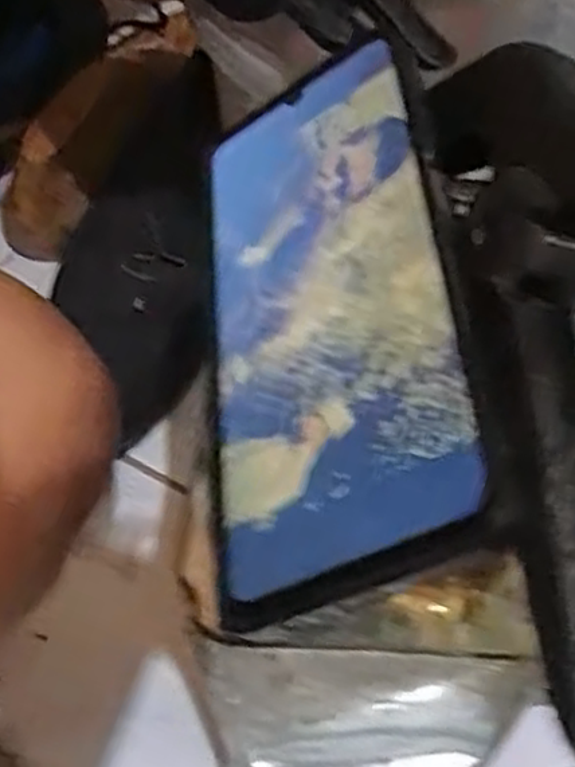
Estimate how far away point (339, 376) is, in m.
0.24
